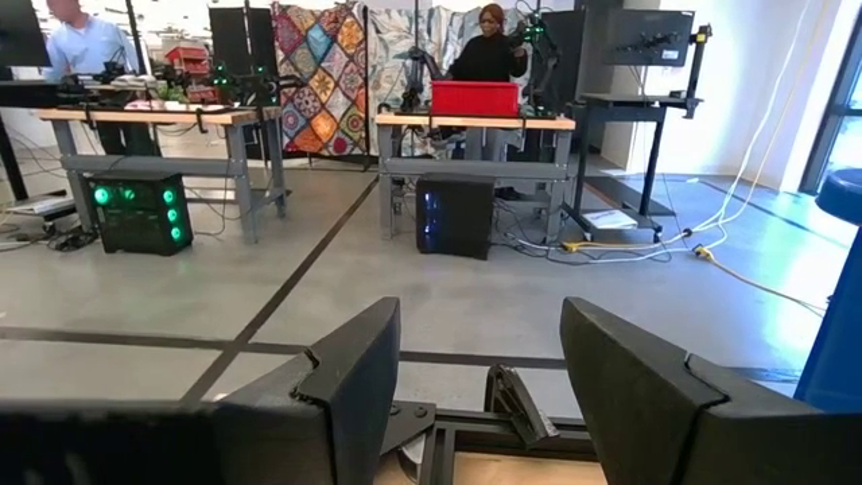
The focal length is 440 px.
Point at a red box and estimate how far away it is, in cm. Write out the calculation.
Pixel: (462, 99)
Edge pixels: (433, 97), (517, 99)
Apparent size = √((517 − 433)² + (99 − 97)²) = 84 px
Actual size ≈ 52.4 cm
Distance = focal length × actual size ÷ apparent size = 440 × 52.4 ÷ 84 = 274.5 cm
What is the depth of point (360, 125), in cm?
511.2
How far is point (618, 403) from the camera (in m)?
0.080
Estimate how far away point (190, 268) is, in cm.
251.2
